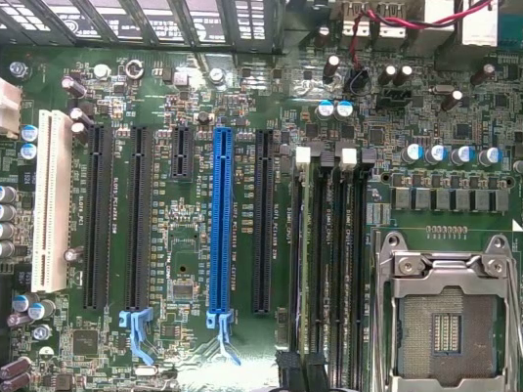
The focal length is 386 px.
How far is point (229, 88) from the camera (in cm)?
19.8
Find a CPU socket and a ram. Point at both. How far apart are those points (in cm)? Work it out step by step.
CPU socket: at (450, 325), depth ≈ 19.5 cm
Ram: at (306, 265), depth ≈ 18.7 cm
Difference across the image ≈ 8.0 cm
Depth difference = 19.5 − 18.7 = 0.8 cm
Straight-line distance = √(difference across the image² + depth difference²) = √(8.0² + 0.8²) = 8.0 cm
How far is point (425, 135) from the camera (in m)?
0.20
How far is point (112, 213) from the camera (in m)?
0.19
